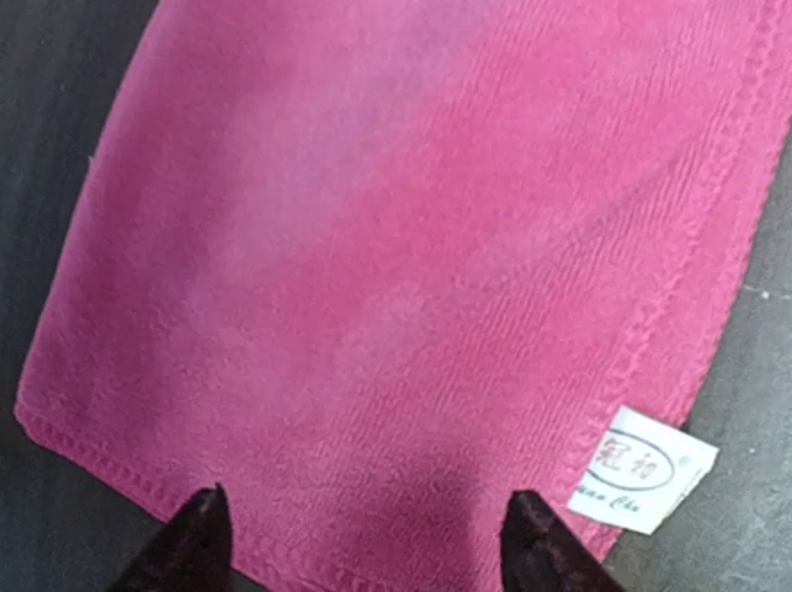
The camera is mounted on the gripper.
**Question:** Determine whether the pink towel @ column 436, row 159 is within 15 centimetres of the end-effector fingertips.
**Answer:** yes

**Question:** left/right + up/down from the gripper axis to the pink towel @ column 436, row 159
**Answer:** 1.4 centimetres right; 4.7 centimetres up

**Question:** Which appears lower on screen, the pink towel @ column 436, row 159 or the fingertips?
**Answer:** the fingertips

